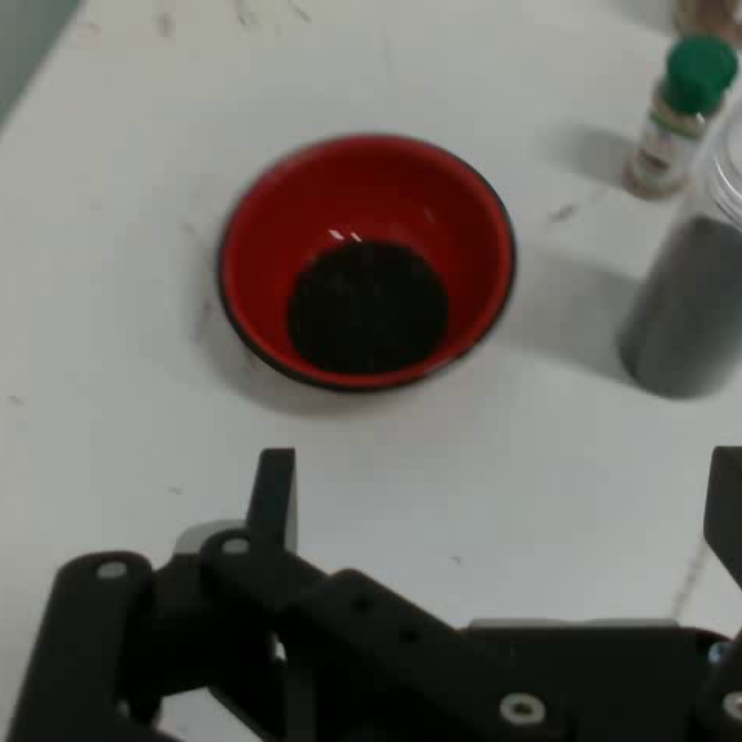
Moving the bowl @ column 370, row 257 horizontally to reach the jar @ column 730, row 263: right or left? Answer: right
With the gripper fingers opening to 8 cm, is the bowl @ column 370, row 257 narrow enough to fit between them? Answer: no
